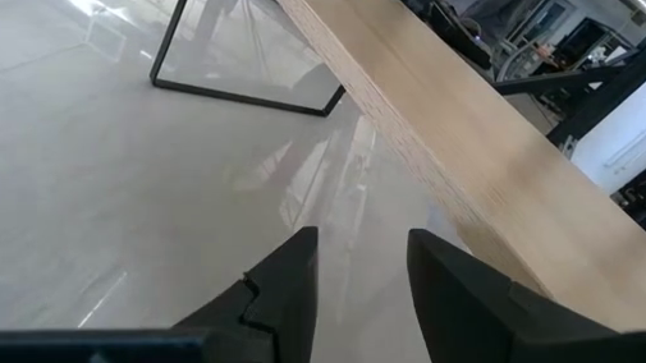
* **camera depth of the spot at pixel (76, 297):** 0.17 m
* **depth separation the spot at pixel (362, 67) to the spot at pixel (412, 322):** 0.10 m
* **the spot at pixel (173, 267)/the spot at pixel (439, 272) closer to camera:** the spot at pixel (439, 272)
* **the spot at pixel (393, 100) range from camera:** 0.17 m
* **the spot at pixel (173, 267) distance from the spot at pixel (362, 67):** 0.13 m
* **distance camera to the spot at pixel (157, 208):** 0.22 m
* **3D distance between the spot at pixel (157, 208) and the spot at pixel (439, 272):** 0.18 m
